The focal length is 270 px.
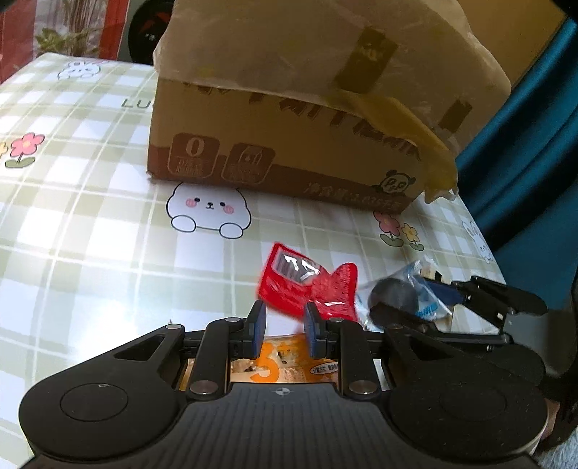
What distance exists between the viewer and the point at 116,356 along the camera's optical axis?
0.227 ft

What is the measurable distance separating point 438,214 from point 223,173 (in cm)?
35.6

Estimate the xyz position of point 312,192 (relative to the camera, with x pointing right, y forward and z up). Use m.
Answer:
(0.028, 0.251, 0.049)

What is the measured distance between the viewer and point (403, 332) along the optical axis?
0.295 ft

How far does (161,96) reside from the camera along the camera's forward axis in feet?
0.448

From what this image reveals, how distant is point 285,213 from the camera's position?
0.240 meters

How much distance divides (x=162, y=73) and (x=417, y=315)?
0.805 feet

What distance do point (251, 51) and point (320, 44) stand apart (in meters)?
0.041

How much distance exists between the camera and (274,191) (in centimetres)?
24.0

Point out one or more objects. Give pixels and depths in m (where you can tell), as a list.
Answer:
- orange packet (275, 367)
- green checked tablecloth (90, 217): 0.157 m
- red snack packet (307, 284)
- blue curtain (523, 162)

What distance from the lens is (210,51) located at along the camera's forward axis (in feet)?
0.385

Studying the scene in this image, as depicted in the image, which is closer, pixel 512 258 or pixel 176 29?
pixel 176 29

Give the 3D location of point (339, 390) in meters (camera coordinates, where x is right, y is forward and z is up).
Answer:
(0.015, 0.062, -0.038)

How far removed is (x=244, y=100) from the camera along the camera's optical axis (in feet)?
0.503

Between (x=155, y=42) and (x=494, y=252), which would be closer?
(x=494, y=252)

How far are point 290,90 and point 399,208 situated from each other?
216 millimetres

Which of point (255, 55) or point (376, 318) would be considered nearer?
point (255, 55)

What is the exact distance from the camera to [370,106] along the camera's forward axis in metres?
0.168
